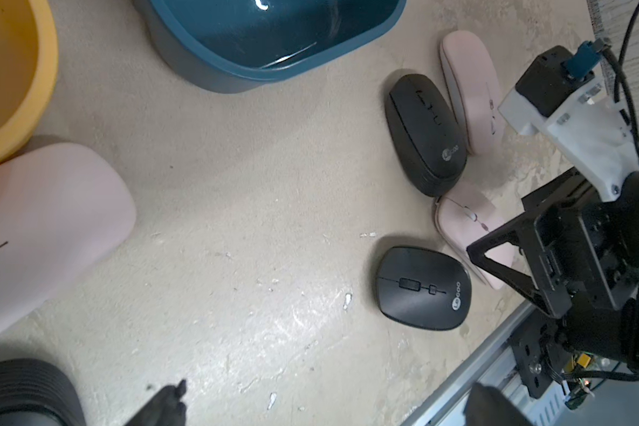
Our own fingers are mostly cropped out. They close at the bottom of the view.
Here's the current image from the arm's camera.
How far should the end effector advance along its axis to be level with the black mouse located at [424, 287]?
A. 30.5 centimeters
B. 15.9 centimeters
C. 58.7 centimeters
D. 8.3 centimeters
B
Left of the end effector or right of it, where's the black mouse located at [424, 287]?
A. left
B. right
B
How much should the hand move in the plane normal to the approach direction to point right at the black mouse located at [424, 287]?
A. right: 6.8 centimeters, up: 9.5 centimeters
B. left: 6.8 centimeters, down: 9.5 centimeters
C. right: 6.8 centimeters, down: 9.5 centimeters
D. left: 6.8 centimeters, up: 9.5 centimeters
C
